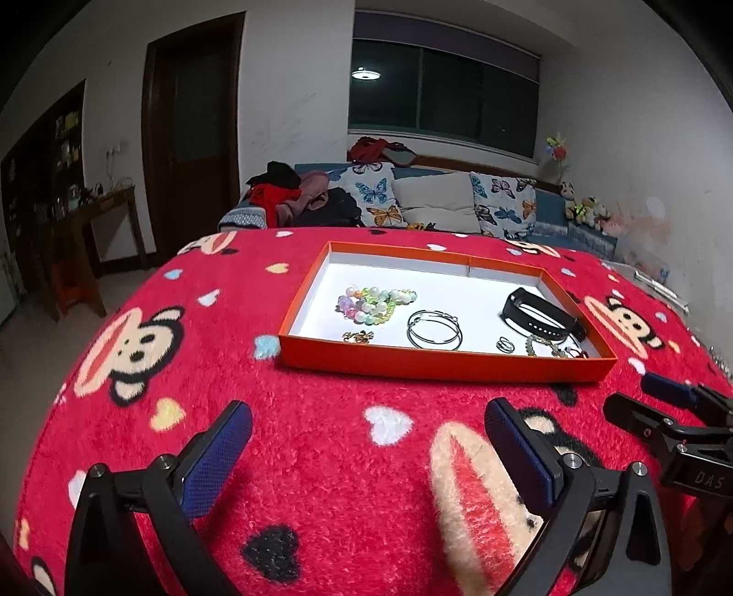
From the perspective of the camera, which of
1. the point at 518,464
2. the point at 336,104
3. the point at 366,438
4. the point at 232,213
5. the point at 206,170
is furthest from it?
the point at 206,170

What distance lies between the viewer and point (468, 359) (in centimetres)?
18.8

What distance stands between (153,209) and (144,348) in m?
2.319

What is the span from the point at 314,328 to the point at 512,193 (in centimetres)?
204.9

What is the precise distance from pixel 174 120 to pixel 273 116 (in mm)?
966

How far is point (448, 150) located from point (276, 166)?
1646 millimetres

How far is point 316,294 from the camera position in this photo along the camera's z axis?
0.293 m

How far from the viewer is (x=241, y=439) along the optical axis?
0.091 metres

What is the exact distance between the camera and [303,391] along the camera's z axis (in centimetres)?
19.1

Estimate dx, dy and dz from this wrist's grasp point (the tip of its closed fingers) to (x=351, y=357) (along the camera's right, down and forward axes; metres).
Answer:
(-0.011, -0.008, 0.064)

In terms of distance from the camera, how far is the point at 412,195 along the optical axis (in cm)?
168.3

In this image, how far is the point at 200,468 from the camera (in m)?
0.061

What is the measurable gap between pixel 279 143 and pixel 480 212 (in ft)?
4.867

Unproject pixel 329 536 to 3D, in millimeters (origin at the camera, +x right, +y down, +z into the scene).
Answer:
(-19, 109, 110)

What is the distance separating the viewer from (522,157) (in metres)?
2.266

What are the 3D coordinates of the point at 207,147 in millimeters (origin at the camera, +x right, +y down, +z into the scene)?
(-1264, -1351, 1655)

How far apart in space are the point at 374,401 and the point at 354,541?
3.81 inches

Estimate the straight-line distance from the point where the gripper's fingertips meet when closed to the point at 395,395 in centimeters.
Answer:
6.8

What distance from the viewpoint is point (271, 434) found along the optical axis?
159 millimetres

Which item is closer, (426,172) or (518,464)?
(518,464)

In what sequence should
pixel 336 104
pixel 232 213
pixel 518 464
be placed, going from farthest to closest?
pixel 336 104
pixel 232 213
pixel 518 464

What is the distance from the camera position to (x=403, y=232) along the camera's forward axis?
0.498 meters

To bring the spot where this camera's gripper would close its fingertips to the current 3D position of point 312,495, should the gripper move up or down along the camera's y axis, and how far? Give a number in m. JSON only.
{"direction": "down", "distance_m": 0.060}

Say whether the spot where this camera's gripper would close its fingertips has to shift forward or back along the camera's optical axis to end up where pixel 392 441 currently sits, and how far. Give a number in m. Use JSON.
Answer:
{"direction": "forward", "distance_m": 0.031}

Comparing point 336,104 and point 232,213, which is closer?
point 232,213

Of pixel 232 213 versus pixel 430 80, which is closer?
pixel 232 213

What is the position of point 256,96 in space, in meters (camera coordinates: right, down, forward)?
(-0.770, -1.539, 1.387)
